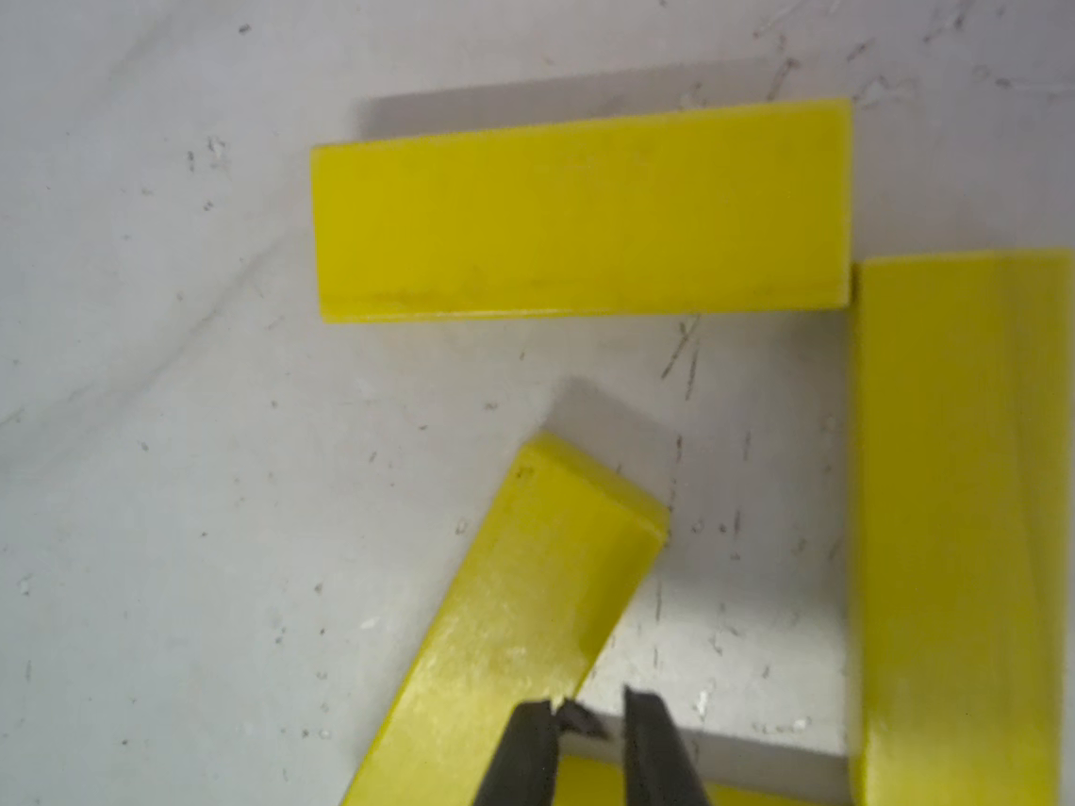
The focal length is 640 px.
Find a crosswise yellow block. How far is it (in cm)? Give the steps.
Location: (581, 211)
Edge pixels: (313, 221), (851, 204)
Size in pixels = sqrt((851 - 313)^2 + (221 - 204)^2) = 538 px
Physical size ≈ 8.9 cm
Distance from the camera = focal length * physical size / size in pixels = 640 * 8.9 / 538 = 10.6 cm
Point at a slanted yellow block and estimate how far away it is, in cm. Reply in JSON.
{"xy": [521, 633], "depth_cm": 11.5}
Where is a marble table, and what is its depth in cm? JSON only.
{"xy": [81, 456], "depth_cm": 14.7}
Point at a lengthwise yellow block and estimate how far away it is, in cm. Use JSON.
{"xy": [963, 552], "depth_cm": 9.6}
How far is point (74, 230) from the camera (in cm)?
14.0
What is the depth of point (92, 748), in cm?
15.7
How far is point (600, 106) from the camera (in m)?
0.113
